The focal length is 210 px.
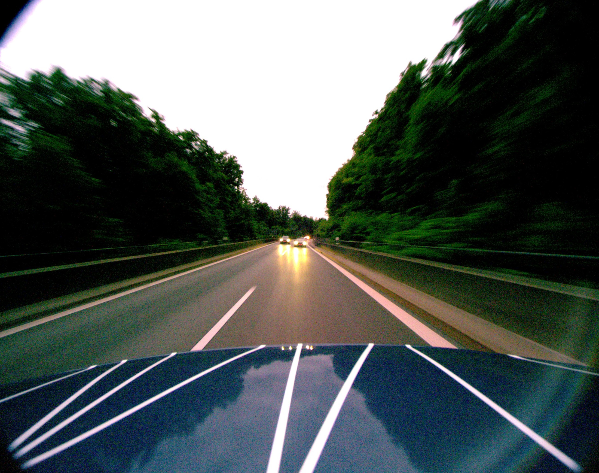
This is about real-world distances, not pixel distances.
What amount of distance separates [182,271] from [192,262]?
214 cm

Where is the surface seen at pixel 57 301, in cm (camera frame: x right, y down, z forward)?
(-601, 154, 520)

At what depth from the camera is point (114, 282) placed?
6769 millimetres

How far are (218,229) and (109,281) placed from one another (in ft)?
87.7

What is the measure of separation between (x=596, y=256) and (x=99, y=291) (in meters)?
15.9

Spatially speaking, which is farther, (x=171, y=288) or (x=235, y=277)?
(x=235, y=277)

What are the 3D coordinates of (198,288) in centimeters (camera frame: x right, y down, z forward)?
(-341, 166, 705)

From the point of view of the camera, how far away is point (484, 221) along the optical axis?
10724 millimetres

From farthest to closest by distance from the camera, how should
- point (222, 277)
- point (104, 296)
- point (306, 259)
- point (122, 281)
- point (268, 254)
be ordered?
point (268, 254) → point (306, 259) → point (222, 277) → point (122, 281) → point (104, 296)

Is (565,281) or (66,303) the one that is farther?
(565,281)

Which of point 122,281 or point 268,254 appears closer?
point 122,281

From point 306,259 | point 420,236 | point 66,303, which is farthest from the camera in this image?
point 306,259

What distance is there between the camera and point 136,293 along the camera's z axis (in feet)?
21.4

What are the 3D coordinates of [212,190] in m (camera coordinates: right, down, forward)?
(-16.46, -9.06, 39.36)

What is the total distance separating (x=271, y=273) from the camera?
958 cm

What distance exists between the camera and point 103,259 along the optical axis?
1541 cm

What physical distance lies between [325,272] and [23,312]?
8.80 metres

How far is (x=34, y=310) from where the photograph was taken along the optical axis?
15.6 feet

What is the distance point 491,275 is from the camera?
8.76 m

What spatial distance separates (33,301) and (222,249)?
11435 mm

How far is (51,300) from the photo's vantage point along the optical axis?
16.6ft

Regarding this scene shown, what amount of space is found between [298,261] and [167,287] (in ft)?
27.1

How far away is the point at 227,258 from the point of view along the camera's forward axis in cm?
1545
